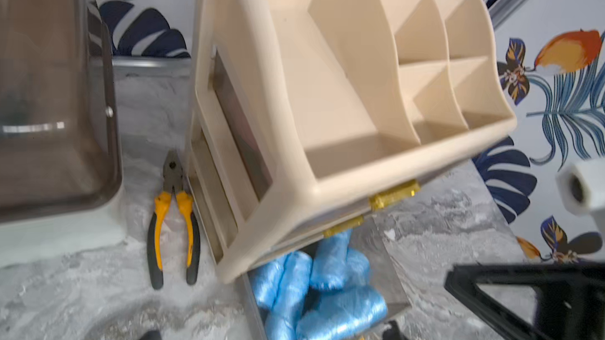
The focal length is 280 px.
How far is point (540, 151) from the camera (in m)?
0.563
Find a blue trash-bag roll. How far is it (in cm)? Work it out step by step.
Pixel: (346, 313)
Edge pixels: (297, 339), (380, 294)
Apparent size = √((380 - 297)² + (339 - 294)²) = 94 px
Real size ≈ 10.4 cm
Distance from the camera = focal length × real size / apparent size = 280 × 10.4 / 94 = 31.0 cm
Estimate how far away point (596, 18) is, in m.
0.469
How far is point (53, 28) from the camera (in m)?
0.175
